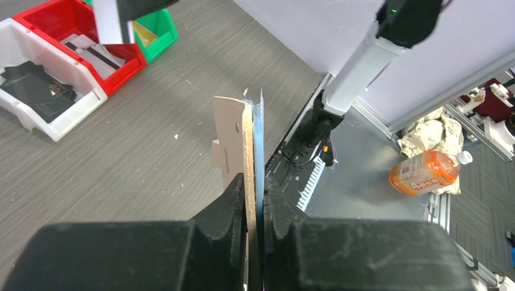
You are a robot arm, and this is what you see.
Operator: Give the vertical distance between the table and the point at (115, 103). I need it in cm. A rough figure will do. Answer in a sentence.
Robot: The point at (115, 103) is 0 cm above the table.
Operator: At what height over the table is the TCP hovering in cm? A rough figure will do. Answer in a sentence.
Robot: To bring its tips level with the table, the hand must descend 37 cm.
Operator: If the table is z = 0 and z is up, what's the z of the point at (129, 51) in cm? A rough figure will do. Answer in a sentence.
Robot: The point at (129, 51) is 4 cm above the table.
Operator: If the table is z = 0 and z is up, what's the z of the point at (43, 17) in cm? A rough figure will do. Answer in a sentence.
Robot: The point at (43, 17) is 6 cm above the table.
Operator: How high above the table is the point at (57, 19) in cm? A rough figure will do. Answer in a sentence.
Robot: Relative to the table, the height of the point at (57, 19) is 5 cm.
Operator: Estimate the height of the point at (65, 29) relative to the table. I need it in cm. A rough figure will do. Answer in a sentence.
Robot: Measured up from the table, the point at (65, 29) is at 2 cm.
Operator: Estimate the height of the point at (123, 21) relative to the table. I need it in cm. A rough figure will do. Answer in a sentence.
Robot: The point at (123, 21) is 19 cm above the table.
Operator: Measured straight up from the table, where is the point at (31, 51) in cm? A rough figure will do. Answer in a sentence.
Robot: Relative to the table, the height of the point at (31, 51) is 4 cm.
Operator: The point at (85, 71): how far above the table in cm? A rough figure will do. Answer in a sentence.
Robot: Measured up from the table, the point at (85, 71) is at 8 cm.
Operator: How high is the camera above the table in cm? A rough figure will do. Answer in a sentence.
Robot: The lens's height over the table is 50 cm.
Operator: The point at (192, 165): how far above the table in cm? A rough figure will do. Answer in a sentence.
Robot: Relative to the table, the height of the point at (192, 165) is 0 cm.
